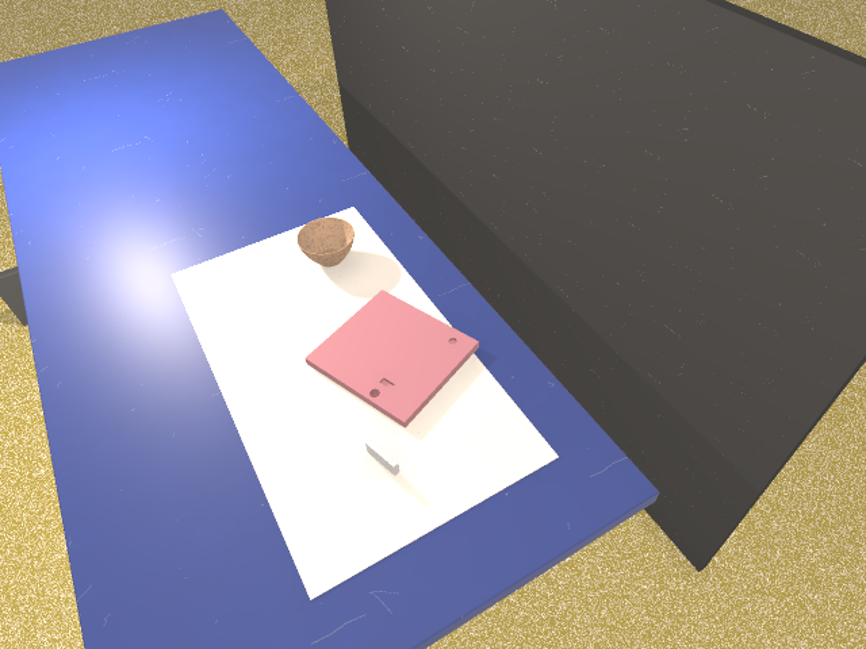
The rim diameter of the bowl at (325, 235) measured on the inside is 9 cm.
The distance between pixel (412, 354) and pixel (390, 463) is 18 cm.
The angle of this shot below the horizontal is 48 deg.
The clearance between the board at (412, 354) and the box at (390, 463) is 5 cm.
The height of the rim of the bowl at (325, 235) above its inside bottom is 5 cm.
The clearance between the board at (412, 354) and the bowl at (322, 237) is 9 cm.
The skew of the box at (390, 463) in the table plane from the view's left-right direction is 43 deg.
